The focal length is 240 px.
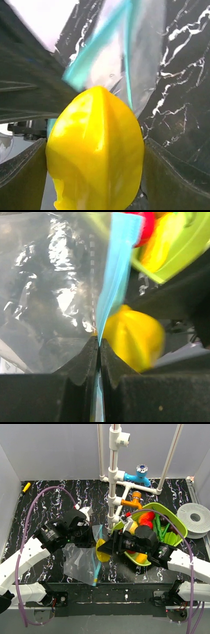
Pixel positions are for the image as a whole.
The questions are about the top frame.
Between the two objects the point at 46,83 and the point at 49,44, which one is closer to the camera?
the point at 46,83

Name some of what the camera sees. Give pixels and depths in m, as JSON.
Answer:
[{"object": "yellow fruit", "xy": [95, 157], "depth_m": 0.117}]

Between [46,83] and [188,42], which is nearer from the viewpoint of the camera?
[46,83]

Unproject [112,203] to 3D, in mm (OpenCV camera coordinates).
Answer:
(4, 56, 131)

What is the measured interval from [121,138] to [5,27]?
8.5 cm

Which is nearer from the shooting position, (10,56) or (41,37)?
(10,56)

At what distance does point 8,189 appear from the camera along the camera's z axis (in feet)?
0.260

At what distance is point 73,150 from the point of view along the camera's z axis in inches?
4.81

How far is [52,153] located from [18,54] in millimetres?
56

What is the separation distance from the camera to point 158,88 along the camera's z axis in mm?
381

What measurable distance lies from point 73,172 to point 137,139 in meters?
0.039

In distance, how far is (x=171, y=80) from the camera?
36.6cm

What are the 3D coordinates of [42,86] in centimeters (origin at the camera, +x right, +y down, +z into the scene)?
(-3.7, -1.1, 13.8)

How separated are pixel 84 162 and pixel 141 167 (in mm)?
38

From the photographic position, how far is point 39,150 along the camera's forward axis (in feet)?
0.401

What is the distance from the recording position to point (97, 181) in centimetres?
12.0

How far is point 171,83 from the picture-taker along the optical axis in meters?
0.364

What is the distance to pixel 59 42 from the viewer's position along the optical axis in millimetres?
666
